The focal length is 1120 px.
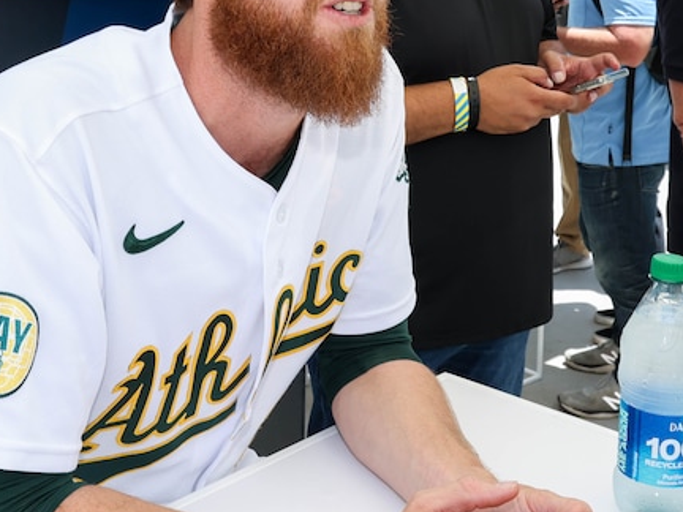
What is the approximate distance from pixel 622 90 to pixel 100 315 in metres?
3.20

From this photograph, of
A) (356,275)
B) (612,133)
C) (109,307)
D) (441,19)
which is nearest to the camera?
(109,307)

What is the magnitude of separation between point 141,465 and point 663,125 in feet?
10.1

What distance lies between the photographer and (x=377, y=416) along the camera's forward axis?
1.66m

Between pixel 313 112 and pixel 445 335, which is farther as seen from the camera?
pixel 445 335

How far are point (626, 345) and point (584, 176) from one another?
9.24 feet

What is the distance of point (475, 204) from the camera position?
96.3 inches

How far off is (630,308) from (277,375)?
9.31 feet

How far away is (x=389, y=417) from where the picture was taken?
5.38ft

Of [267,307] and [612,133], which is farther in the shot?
[612,133]

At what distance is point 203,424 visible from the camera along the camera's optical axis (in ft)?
5.23

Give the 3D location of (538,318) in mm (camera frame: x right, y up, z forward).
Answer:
(461, -145, 2637)

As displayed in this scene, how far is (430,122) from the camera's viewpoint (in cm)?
226

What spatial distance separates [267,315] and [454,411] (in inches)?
16.7

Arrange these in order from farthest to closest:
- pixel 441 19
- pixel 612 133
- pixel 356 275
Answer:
pixel 612 133 → pixel 441 19 → pixel 356 275

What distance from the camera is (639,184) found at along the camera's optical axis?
4.18 meters

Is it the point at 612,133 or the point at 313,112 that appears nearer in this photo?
the point at 313,112

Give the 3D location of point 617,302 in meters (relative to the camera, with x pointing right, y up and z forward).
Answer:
(1.07, -0.18, 4.36)

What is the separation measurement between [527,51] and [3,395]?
1.69 metres

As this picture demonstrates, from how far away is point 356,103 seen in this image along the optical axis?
1.56 metres

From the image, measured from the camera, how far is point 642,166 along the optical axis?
4139 millimetres

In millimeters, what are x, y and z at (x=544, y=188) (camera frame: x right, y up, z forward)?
(481, 159, 2640)

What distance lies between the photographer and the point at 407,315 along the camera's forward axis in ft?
6.03
